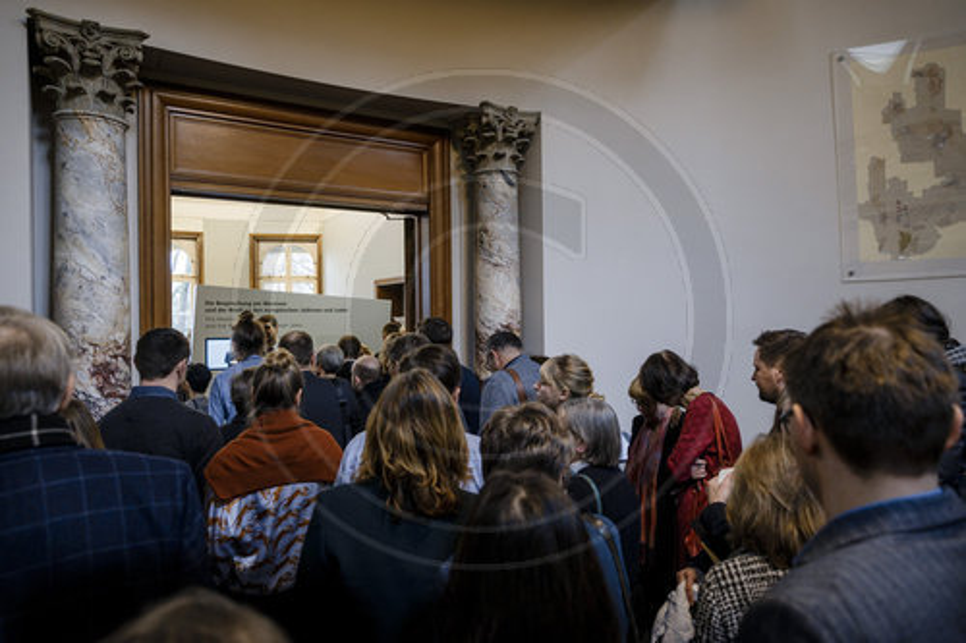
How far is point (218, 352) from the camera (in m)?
6.566
